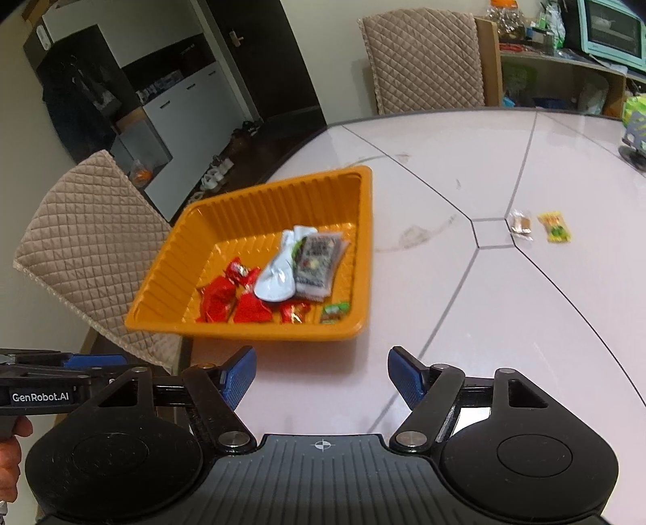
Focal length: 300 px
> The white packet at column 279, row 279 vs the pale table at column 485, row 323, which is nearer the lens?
The pale table
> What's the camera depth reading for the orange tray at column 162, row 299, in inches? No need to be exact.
13 inches
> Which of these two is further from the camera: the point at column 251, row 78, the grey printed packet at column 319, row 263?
The point at column 251, row 78
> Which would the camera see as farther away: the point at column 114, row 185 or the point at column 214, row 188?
The point at column 214, row 188
